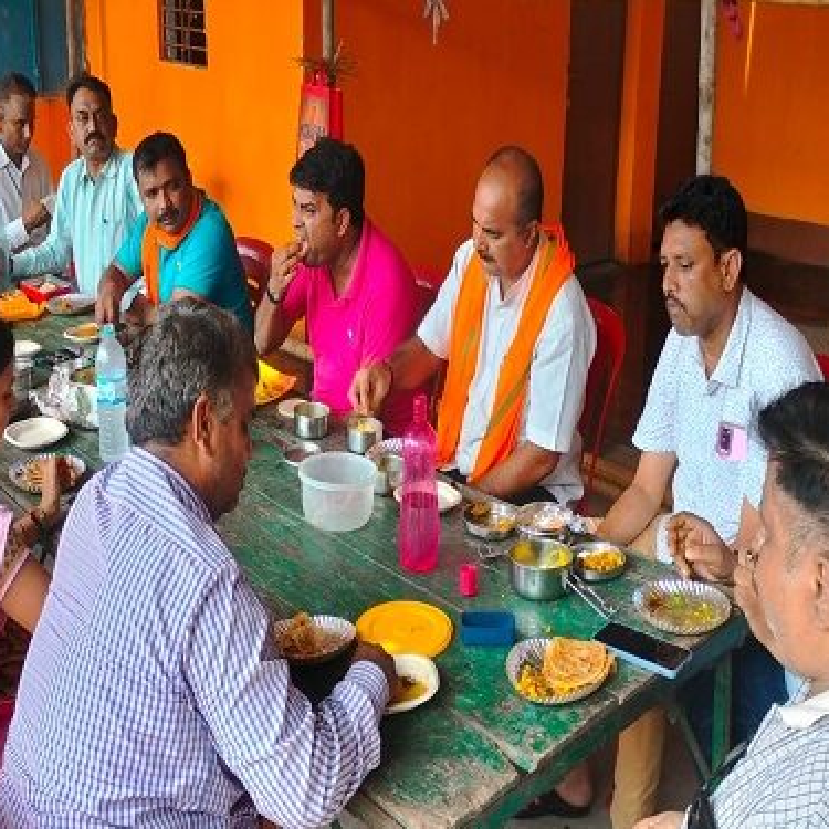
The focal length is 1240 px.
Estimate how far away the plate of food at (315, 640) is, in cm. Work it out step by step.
Opposite edges: (273, 637), (356, 637)
Real size ≈ 15.2 cm
Apparent size = 356 − 273 = 83 px
Depth = focal length × real size / apparent size = 1240 × 15.2 / 83 = 227.1 cm
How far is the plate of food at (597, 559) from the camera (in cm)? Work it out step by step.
Opposite edges: (573, 561), (627, 561)
Real size ≈ 11.2 cm
Apparent size = 627 − 573 = 54 px
Depth = focal length × real size / apparent size = 1240 × 11.2 / 54 = 257.2 cm
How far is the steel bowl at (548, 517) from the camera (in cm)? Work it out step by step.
Opposite edges: (516, 519), (574, 520)
Real size ≈ 13.0 cm
Apparent size = √((574 − 516)² + (520 − 519)²) = 58 px
Depth = focal length × real size / apparent size = 1240 × 13.0 / 58 = 277.9 cm
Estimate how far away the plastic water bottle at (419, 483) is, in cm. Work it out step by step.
Opposite edges: (419, 394), (419, 573)
Real size ≈ 37.8 cm
Apparent size = 573 − 394 = 179 px
Depth = focal length × real size / apparent size = 1240 × 37.8 / 179 = 261.9 cm
